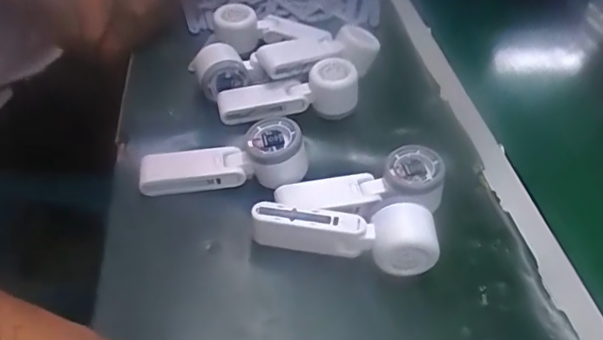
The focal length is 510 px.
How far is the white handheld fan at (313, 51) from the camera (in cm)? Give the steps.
Endpoints: (255, 52), (379, 47)
Actual size ≈ 15.2 cm
Size in pixels = √((379 − 255)² + (52 − 47)²) = 124 px
Distance = focal length × actual size ÷ size in pixels = 510 × 15.2 ÷ 124 = 62.5 cm
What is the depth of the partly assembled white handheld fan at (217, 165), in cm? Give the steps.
Endpoints: (139, 190), (304, 143)
Actual size ≈ 17.4 cm
Size in pixels = √((304 − 139)² + (190 − 143)²) = 172 px
Distance = focal length × actual size ÷ size in pixels = 510 × 17.4 ÷ 172 = 51.6 cm
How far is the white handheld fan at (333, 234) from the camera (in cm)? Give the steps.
Endpoints: (253, 238), (438, 241)
Actual size ≈ 17.0 cm
Size in pixels = √((438 − 253)² + (241 − 238)²) = 185 px
Distance = focal length × actual size ÷ size in pixels = 510 × 17.0 ÷ 185 = 46.9 cm
